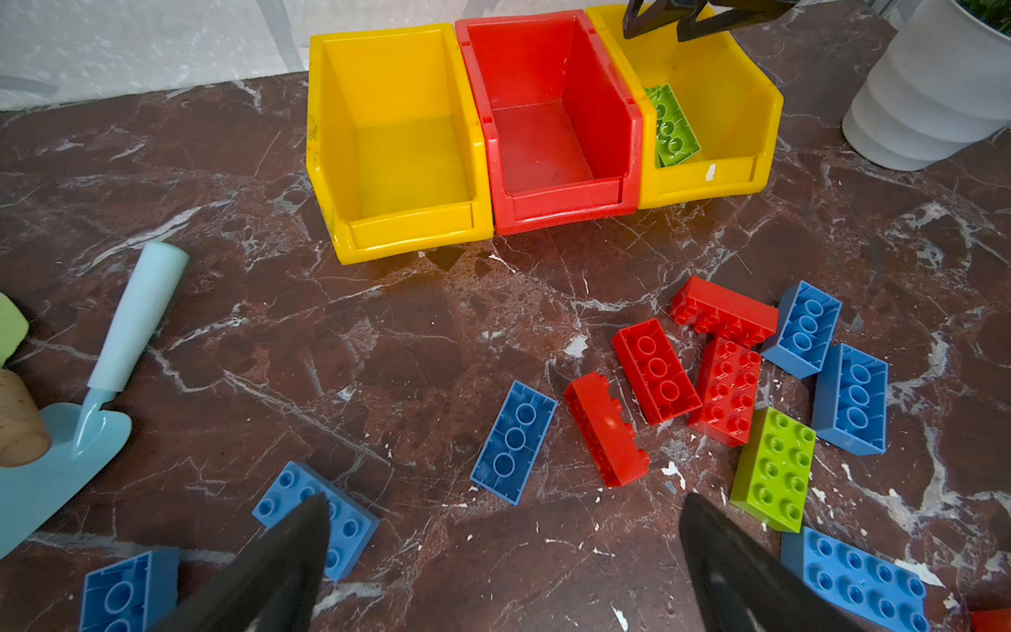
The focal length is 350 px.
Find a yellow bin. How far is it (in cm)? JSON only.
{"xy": [395, 141], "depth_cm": 35.3}
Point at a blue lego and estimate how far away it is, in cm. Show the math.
Position in the image: (514, 442)
Opposite edges: (491, 432), (538, 452)
Apparent size = √((538 − 491)² + (452 − 432)²) = 51 px
Physical size ≈ 3.2 cm
Depth = focal length × physical size / apparent size = 350 × 3.2 / 51 = 22.0 cm
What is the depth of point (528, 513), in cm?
22.6
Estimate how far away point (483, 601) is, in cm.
20.7
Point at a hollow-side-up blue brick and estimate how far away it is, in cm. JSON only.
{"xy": [795, 349], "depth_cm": 25.7}
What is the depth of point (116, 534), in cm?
21.5
